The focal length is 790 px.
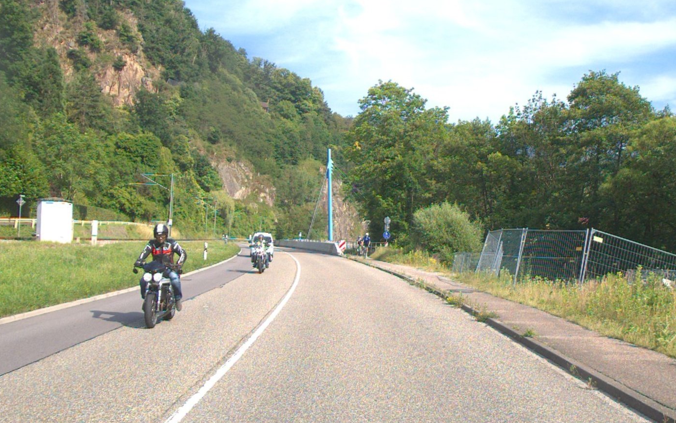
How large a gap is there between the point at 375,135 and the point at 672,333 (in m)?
65.1

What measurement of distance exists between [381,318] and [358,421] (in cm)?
871

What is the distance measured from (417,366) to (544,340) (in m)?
2.79

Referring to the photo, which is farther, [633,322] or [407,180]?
[407,180]

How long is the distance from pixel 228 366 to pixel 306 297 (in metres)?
11.2

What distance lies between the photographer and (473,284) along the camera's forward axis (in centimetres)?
2607

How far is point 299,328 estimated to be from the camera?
44.9 feet

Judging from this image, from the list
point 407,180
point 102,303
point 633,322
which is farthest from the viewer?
point 407,180

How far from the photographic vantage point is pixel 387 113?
7581 centimetres

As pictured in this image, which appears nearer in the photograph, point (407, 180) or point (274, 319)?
point (274, 319)

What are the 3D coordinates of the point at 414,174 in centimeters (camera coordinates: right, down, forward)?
(680, -315, 6999)

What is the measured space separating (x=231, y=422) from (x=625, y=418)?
3.41 meters

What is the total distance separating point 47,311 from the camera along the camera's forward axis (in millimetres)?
15504

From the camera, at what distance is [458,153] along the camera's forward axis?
6849 centimetres

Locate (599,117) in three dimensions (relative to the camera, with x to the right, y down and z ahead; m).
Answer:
(17.78, -6.06, 53.01)

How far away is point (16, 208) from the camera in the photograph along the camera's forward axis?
2886 inches

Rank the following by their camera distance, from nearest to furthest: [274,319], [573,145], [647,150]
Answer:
1. [274,319]
2. [647,150]
3. [573,145]

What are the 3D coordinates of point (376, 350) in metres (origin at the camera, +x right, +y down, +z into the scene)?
(0.55, 1.85, 10.93)

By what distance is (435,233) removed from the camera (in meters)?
50.2

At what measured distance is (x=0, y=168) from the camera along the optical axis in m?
66.6

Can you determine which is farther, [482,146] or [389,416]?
[482,146]

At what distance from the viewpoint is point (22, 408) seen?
7.18m

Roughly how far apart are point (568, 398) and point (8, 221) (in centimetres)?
6051
